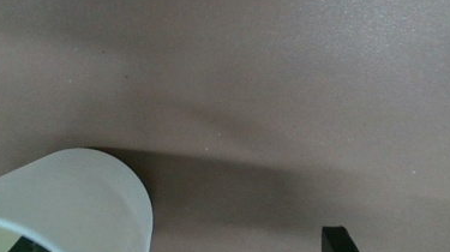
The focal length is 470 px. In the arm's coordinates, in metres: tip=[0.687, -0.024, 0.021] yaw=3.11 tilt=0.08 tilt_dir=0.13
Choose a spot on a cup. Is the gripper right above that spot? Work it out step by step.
Cup: pixel (71, 209)
Going straight down, the gripper lands at: (193, 206)
Offset right in the picture ≈ -0.027 m
Offset up in the picture ≈ 0.025 m
Picture right, in the arm's axes = (cos(yaw), sin(yaw)) = (cos(3.11), sin(3.11)) = (-1.000, 0.032)
Picture up, in the arm's axes = (-sin(yaw), cos(yaw)) = (-0.032, -1.000)
Move = offset right × picture right + offset up × picture up = -0.027 × (-1.000, 0.032) + 0.025 × (-0.032, -1.000) = (0.026, -0.026) m
Goal = tip + move = (0.687, -0.024) + (0.026, -0.026) = (0.713, -0.050) m
Length of the move = √(0.026² + (-0.026)²) = 0.037 m
Lined up (within 0.02 m)? 0.037 ≥ 0.02, so no
